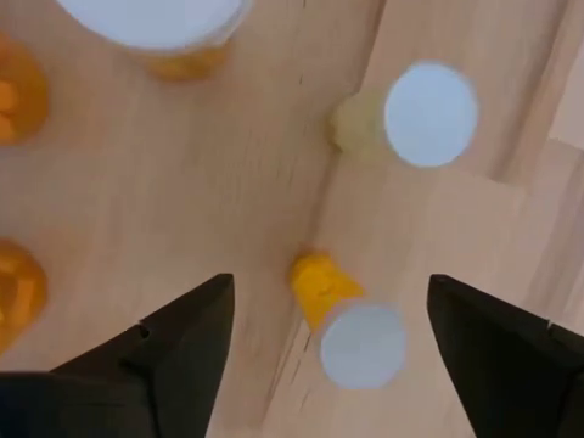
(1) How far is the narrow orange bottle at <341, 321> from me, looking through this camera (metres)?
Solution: roughly 0.108 m
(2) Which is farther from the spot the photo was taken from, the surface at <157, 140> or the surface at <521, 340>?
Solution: the surface at <157, 140>
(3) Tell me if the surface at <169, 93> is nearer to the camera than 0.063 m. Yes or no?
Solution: no
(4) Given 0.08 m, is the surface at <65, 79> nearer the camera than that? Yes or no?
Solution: no
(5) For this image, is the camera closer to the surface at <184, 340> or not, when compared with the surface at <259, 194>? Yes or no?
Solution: yes
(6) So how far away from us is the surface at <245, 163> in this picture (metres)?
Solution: roughly 0.156 m
